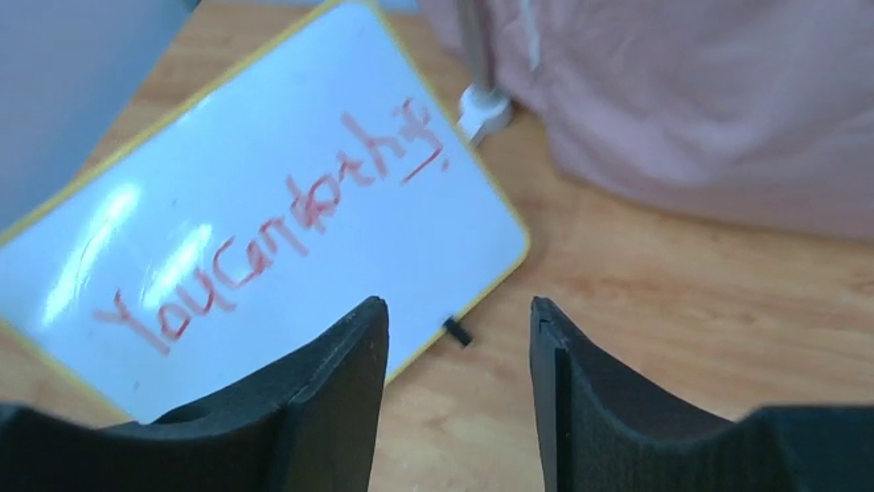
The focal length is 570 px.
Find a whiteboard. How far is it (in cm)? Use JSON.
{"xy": [306, 197], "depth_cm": 44.6}
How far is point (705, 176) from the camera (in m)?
0.425
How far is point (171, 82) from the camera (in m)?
0.806
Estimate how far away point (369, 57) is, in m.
0.444
